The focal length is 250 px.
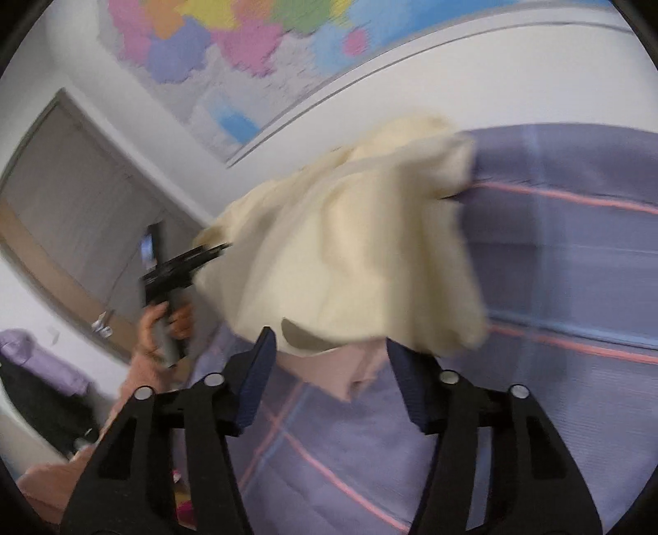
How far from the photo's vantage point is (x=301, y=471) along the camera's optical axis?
0.156 metres

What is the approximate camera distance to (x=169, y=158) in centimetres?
72.1

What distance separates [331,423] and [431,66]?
0.314 m

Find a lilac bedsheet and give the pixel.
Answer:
(576, 255)

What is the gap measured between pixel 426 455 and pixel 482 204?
203mm

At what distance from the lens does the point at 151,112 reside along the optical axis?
44.8 cm

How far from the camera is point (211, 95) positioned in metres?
0.317

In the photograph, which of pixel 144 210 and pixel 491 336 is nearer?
pixel 491 336

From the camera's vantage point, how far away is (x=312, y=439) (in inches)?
6.80

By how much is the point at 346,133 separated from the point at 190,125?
39.2cm

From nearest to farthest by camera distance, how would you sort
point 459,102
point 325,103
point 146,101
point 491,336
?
1. point 491,336
2. point 459,102
3. point 325,103
4. point 146,101

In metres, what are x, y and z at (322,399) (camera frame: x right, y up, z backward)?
(-0.007, -0.108, -0.191)

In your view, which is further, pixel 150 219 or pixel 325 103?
pixel 150 219

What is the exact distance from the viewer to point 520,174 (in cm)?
17.2

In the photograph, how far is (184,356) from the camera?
0.996ft

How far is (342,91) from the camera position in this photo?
9.14 inches

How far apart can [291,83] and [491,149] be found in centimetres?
23.6

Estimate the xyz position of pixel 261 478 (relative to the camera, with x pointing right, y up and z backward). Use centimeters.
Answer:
(-6.5, -19.7, -17.1)
